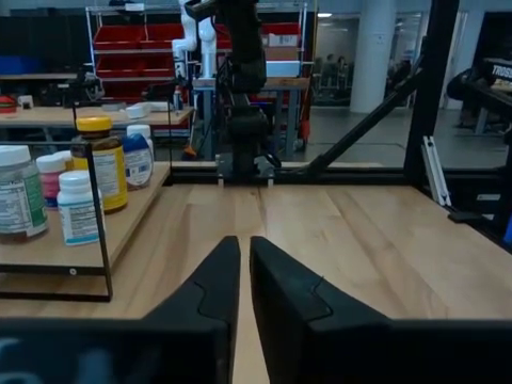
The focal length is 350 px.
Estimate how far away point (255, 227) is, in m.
0.558
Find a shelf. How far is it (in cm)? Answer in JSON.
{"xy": [34, 248], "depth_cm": 40.9}
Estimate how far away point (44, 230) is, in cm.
44.5
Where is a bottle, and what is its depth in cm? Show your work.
Location: (10, 191)
Edges: (3, 145), (20, 236)
Size in pixels = √((20 − 3)² + (236 − 145)²) = 93 px
Real size ≈ 10.9 cm
Distance from the camera = focal length × real size / size in pixels = 350 × 10.9 / 93 = 41.0 cm
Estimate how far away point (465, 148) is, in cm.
421.5
